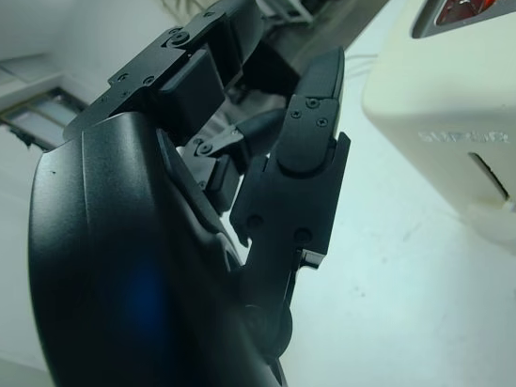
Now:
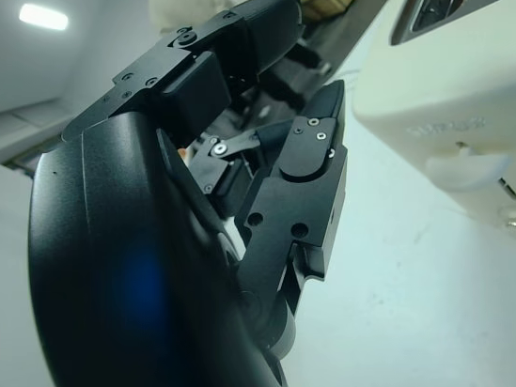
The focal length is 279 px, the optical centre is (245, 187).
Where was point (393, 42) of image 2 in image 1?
[414, 35]
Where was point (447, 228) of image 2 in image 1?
[438, 230]
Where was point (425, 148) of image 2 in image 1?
[433, 154]
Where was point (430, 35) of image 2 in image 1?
[455, 33]
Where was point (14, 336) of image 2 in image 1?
out of view
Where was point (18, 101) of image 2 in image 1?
[5, 53]
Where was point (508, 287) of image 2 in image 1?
[492, 295]
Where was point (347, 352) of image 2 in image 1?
[326, 340]
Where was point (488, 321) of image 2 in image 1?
[467, 326]
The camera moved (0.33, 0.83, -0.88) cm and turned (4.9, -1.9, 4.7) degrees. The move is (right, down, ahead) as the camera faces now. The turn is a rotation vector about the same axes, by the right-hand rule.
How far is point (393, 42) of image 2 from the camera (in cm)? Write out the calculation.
Same point in image 1: (414, 35)
Lens distortion: small
Corrected for the turn = (414, 35) rotated by (-4.9, 1.9, -4.7) degrees = (407, 49)
Disparity in x = 407 - 393 = 14 px
Pixels from centre = 407 - 245 = 162 px
Depth = (focal length * move right - pixels from centre * move ahead) / disparity = (279 * 0.33 - 162 * (-0.88)) / 14 = (92.07 - (-142.56)) / 14 = 234.63 / 14 = 16.8 cm
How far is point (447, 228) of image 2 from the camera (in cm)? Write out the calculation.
Same point in image 1: (438, 230)
Lens distortion: small
Corrected for the turn = (438, 230) rotated by (-4.9, 1.9, -4.7) degrees = (459, 239)
Disparity in x = 459 - 447 = 12 px
Pixels from centre = 459 - 245 = 214 px
Depth = (focal length * move right - pixels from centre * move ahead) / disparity = (279 * 0.33 - 214 * (-0.88)) / 12 = (92.07 - (-188.32)) / 12 = 280.39 / 12 = 23.4 cm
